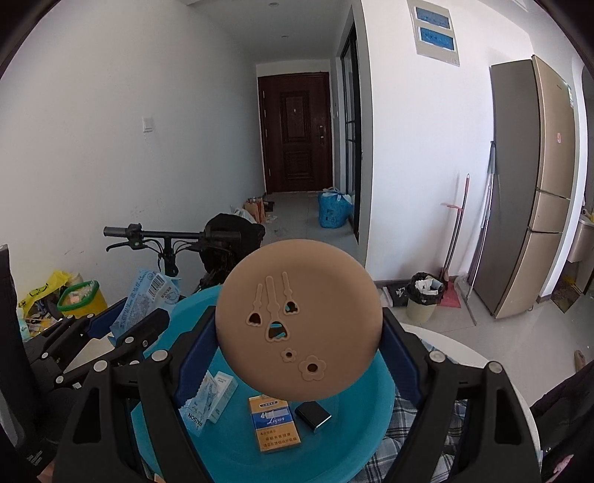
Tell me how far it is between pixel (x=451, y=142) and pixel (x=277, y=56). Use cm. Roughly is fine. 319 cm.
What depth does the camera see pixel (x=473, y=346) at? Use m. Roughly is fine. 0.98 m.
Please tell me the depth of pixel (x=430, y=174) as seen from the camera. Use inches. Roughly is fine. 47 in.
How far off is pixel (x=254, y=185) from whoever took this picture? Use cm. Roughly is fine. 334 cm.
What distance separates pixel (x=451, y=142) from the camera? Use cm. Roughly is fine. 106 cm.
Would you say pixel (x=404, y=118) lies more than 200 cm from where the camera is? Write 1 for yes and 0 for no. 0
